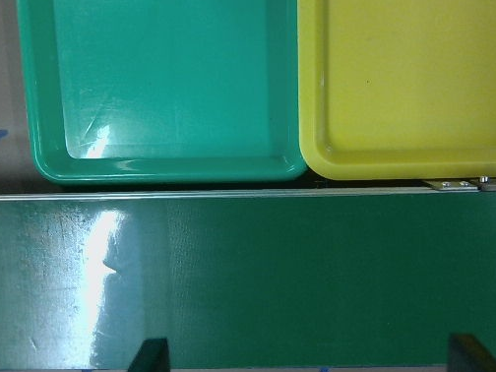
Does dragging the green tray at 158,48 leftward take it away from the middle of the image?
Yes.
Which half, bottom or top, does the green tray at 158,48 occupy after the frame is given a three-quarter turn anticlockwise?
Top.
